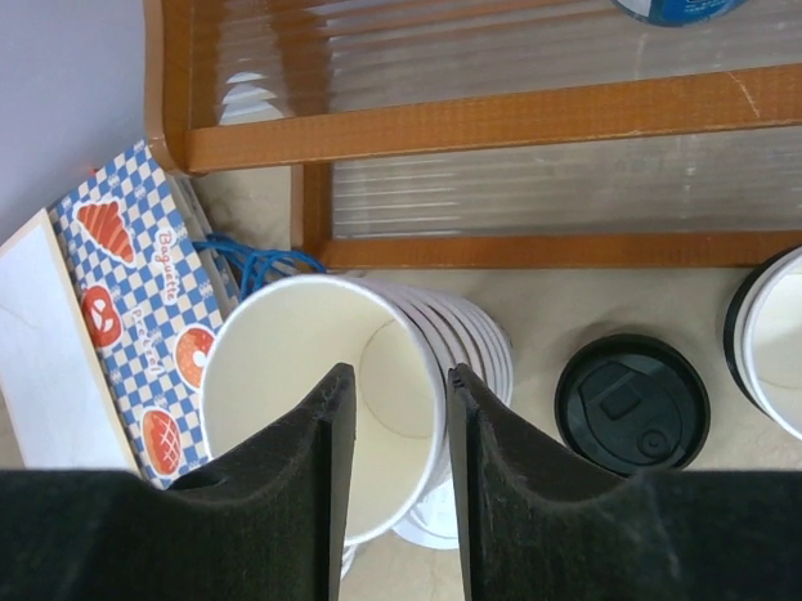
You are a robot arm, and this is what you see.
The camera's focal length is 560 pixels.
Prompt: Can you tell me the distance from the gripper's fingers to the black lid at (634,408)?
Response: About 0.225 m

